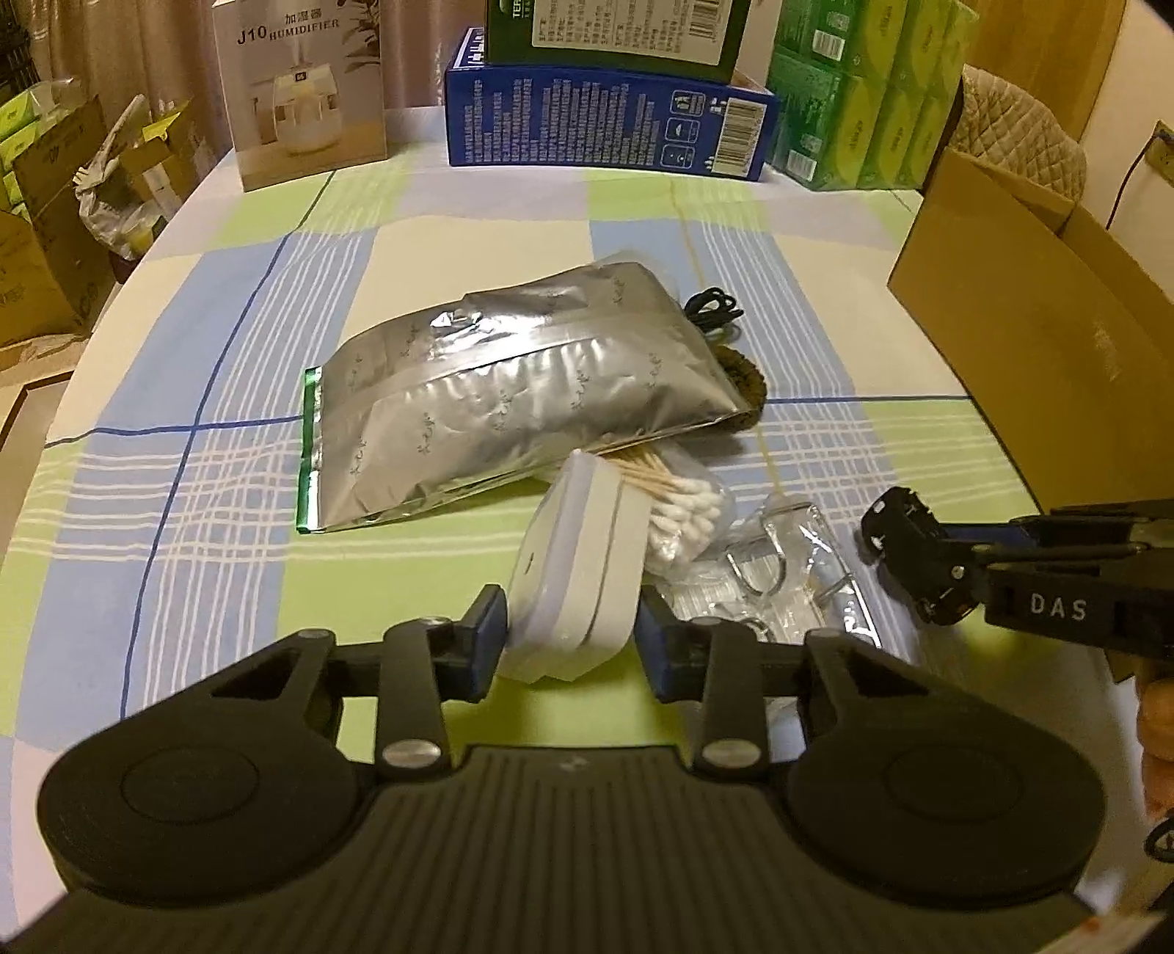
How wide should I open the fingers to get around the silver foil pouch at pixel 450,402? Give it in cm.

Maybe 7.8 centimetres.

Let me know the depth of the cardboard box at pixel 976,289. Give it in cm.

27.2 centimetres.

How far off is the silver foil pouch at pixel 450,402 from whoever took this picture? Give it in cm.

The depth is 20.7 centimetres.

